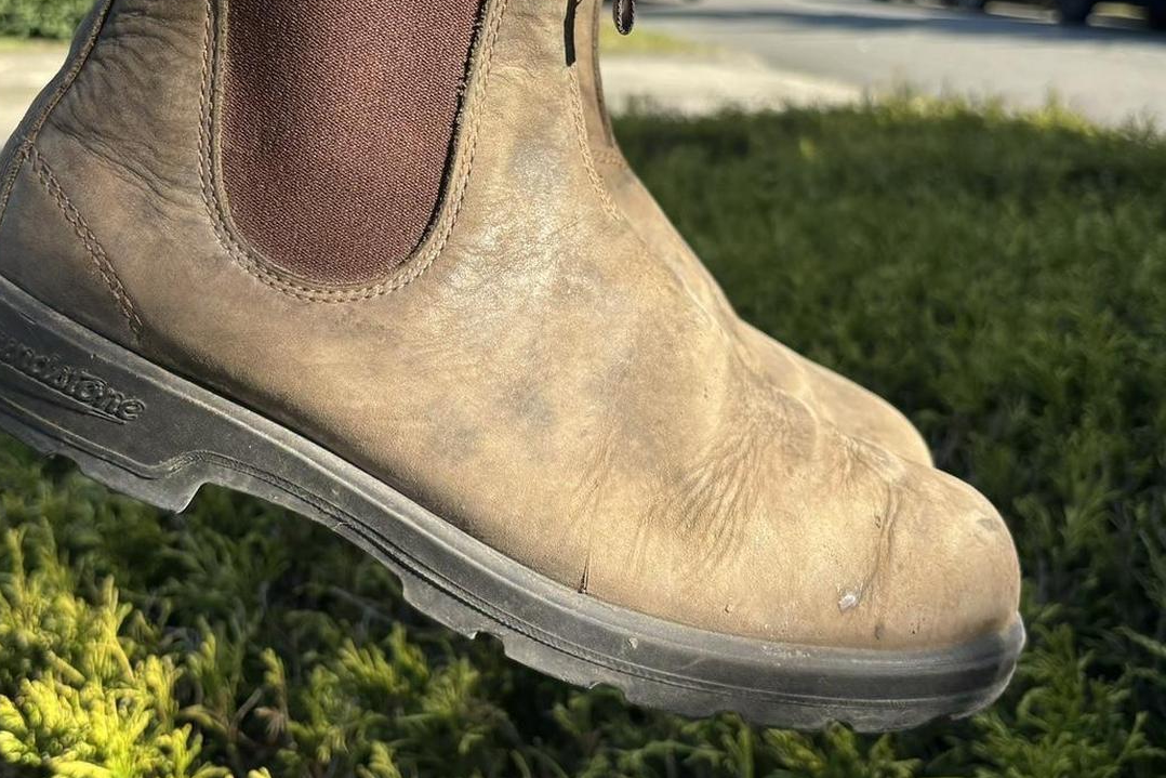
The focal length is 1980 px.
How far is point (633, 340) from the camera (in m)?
0.504
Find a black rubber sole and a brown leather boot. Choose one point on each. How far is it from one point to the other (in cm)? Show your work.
Black rubber sole: pixel (403, 535), depth ≈ 50.0 cm
Brown leather boot: pixel (439, 317), depth ≈ 49.8 cm
Gap across the image ≈ 5.6 cm
Depth gap = 50.0 − 49.8 = 0.2 cm
Straight-line distance = √(gap across the image² + depth gap²) = √(5.6² + 0.2²) = 5.6 cm
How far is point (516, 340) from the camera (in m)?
0.499
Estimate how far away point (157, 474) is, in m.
0.501
